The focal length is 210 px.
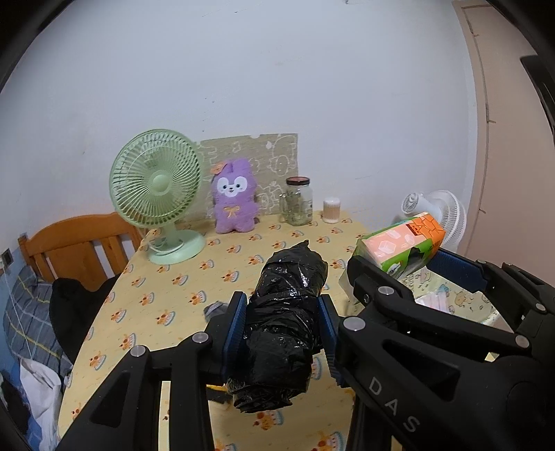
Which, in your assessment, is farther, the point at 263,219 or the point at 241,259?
the point at 263,219

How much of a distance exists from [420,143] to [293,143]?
0.578 metres

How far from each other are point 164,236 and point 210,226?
16.7cm

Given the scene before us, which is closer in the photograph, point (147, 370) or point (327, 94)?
point (147, 370)

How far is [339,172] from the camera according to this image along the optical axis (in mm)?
719

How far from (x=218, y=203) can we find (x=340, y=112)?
1.684ft

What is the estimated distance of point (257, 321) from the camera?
0.323 feet

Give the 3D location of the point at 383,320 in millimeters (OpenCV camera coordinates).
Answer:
(39, 30, 71)

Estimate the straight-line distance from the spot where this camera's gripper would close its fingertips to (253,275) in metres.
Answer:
0.319

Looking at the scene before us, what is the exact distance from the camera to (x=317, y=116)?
24.21 inches

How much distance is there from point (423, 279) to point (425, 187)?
0.752m

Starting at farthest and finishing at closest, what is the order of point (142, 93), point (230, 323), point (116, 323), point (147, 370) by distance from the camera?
point (142, 93) → point (116, 323) → point (230, 323) → point (147, 370)

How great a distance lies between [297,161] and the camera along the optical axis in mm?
677

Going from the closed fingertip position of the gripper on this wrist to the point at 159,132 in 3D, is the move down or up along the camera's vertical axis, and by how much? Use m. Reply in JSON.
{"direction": "up", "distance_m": 0.256}

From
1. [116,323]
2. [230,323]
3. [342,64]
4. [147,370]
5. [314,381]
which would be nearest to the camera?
[147,370]

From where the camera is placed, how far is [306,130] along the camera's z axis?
633 millimetres

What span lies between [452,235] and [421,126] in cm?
48.0

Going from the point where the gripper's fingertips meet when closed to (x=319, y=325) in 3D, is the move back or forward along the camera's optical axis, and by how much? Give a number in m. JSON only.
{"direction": "back", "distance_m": 0.035}

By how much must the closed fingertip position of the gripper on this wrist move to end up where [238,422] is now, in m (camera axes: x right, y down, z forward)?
(-0.049, 0.175, 0.049)

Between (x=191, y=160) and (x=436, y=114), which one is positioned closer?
(x=191, y=160)

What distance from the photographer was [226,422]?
179 millimetres

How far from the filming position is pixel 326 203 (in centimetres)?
64.7

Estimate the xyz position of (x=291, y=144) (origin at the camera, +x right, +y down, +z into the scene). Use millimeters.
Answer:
(37, -320, 649)

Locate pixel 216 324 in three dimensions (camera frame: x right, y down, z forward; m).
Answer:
(-0.026, 0.034, 0.081)

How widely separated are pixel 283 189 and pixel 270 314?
0.651 m

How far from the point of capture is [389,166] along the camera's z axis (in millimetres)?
735

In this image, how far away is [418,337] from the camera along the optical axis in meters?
0.061
